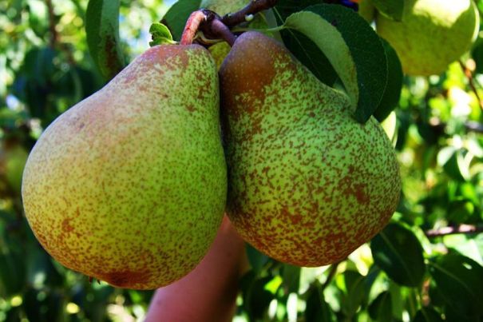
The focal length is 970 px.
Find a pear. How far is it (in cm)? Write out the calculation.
Location: (132, 172)
Edge pixels: (85, 272), (195, 45)
Size in the image = √((195 − 85)² + (272 − 45)²) = 252 px
Actual size ≈ 9.7 cm
Depth = focal length × actual size ÷ size in the image = 970 × 9.7 ÷ 252 = 37.3 cm
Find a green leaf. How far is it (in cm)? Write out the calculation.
Location: (347, 52)
Edge pixels: (314, 5), (380, 101)
Size in the image = √((380 − 314)² + (101 − 5)²) = 116 px
Actual size ≈ 4.7 cm
Depth = focal length × actual size ÷ size in the image = 970 × 4.7 ÷ 116 = 39.3 cm
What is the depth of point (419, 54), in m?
0.534
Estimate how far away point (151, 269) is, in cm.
37.2
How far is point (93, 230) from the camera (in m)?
0.360
